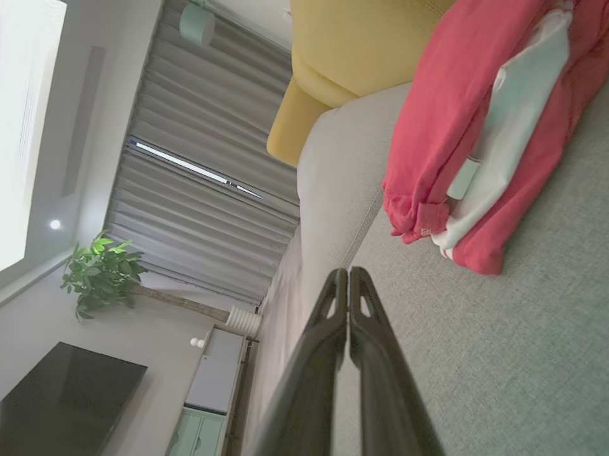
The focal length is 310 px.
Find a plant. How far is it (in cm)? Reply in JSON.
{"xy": [100, 271], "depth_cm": 283.6}
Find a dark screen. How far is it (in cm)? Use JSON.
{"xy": [46, 399], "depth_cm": 202.7}
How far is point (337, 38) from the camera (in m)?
0.749
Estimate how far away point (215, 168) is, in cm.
348.6
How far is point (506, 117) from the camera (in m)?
0.173
